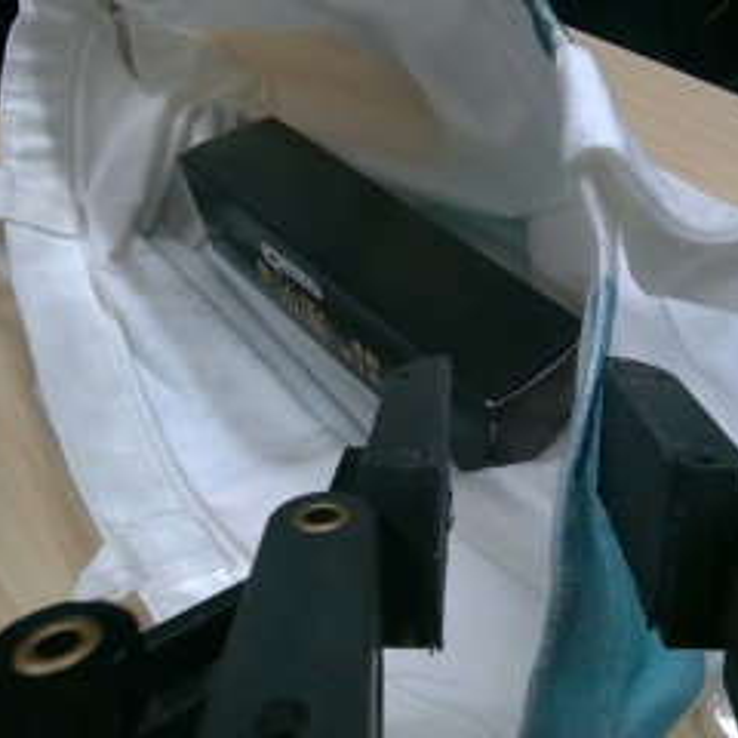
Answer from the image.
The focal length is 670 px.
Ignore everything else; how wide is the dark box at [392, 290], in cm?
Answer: 6.2 centimetres.
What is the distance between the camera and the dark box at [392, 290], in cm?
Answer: 22.9 centimetres.
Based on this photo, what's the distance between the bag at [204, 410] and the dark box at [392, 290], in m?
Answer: 0.080 metres.
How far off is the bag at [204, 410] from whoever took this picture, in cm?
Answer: 23.9 centimetres.
